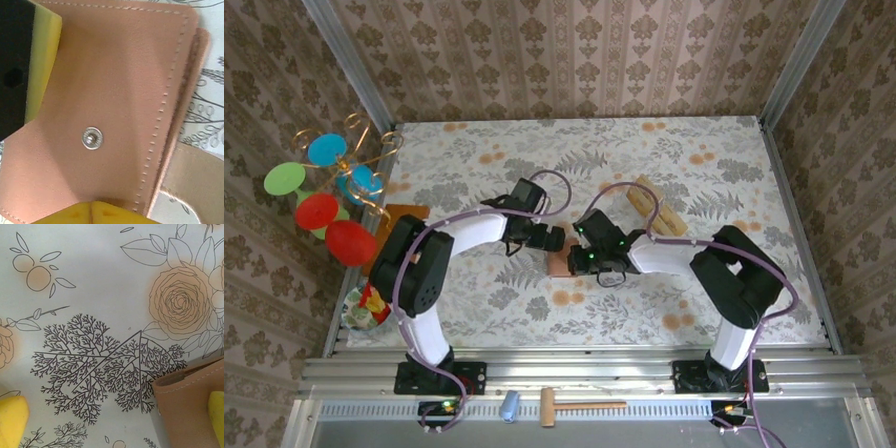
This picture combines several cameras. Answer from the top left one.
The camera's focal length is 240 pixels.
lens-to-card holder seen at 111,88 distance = 3 inches
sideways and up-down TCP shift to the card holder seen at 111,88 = right 0 inches; up 2 inches
